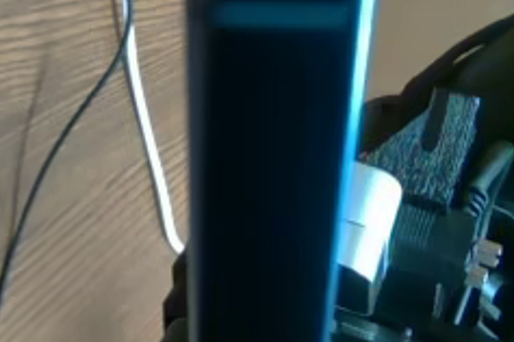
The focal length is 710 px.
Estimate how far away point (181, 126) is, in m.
0.734
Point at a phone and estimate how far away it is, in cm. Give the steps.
Position in the image: (289, 42)
Endpoints: (188, 103), (358, 107)
Size in pixels = sqrt((358 - 188)^2 + (107 - 103)^2) = 170 px
True size ≈ 1.1 cm
Distance = focal length * true size / size in pixels = 710 * 1.1 / 170 = 4.6 cm
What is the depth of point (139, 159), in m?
0.672
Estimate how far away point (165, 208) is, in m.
0.700
